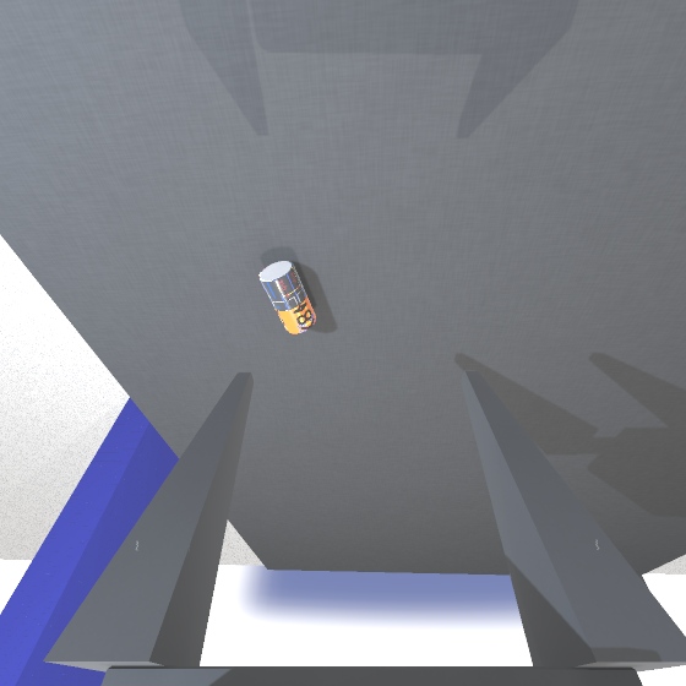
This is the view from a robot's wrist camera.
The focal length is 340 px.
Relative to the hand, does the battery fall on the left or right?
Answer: left
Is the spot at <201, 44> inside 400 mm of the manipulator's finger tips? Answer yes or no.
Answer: yes
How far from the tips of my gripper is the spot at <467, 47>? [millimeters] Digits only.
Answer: 168
